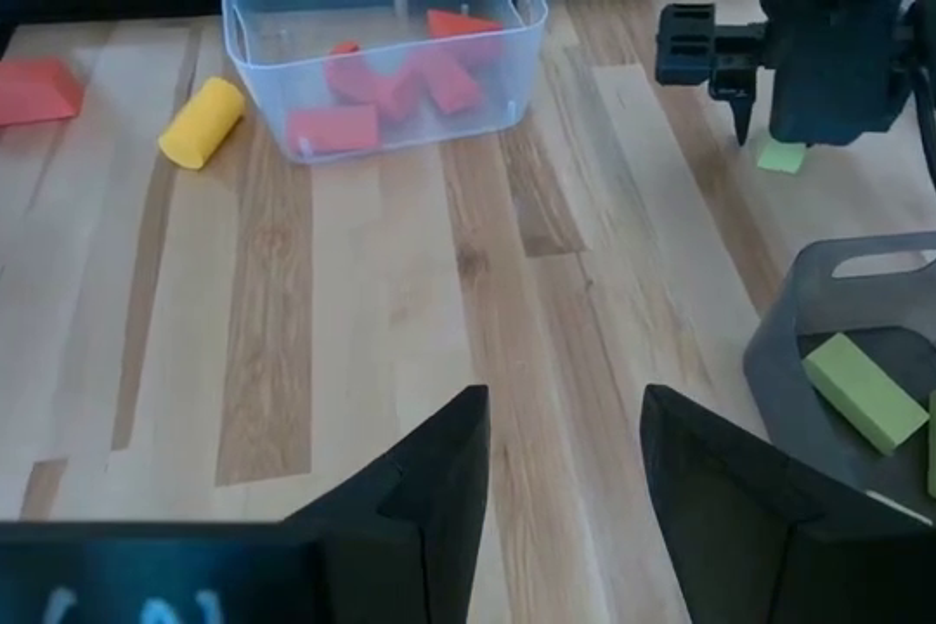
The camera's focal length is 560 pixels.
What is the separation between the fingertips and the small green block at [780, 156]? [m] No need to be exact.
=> 0.37
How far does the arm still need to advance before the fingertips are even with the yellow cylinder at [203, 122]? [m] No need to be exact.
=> 0.30
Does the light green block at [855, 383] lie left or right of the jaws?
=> right
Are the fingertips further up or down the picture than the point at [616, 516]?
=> up
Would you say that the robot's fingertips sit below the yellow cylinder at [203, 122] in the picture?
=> yes
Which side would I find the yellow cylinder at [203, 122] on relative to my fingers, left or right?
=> left
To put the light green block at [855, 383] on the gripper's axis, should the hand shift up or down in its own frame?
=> down
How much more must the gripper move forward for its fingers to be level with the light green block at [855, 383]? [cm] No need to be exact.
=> 17
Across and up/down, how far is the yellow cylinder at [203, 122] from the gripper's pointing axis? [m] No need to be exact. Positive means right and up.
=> [-0.22, 0.05]
